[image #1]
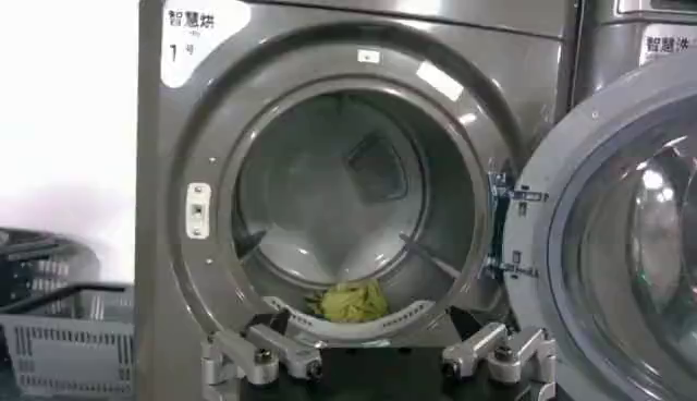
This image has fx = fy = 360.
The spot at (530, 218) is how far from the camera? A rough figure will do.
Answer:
The spot at (530, 218) appears at a camera distance of 0.19 m.
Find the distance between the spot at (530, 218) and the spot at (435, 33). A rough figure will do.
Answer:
The distance separating the spot at (530, 218) and the spot at (435, 33) is roughly 0.12 m.
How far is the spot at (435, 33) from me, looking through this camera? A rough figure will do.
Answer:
The spot at (435, 33) appears at a camera distance of 0.20 m.
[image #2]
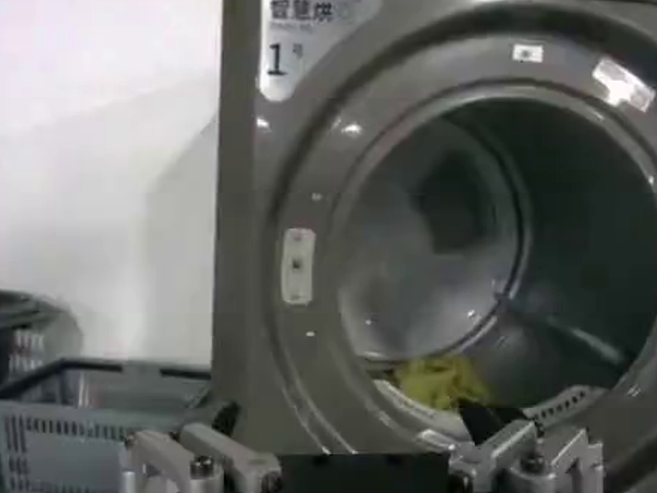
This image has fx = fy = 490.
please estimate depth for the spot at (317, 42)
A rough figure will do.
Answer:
The estimated depth of the spot at (317, 42) from the camera is 0.20 m.
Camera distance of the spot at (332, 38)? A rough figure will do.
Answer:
The spot at (332, 38) is at a depth of 0.20 m.
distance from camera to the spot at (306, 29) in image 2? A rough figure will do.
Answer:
In camera coordinates, the spot at (306, 29) in image 2 has a depth of 0.20 m.
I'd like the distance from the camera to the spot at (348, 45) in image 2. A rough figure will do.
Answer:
The distance between the lens and the spot at (348, 45) in image 2 is 0.21 m.
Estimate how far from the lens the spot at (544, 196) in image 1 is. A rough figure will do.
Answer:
The distance between the camera and the spot at (544, 196) in image 1 comes out to 0.19 m.
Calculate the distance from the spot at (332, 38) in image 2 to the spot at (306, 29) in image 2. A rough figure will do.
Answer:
Going straight from the spot at (332, 38) in image 2 to the spot at (306, 29) in image 2 covers 0.01 m.
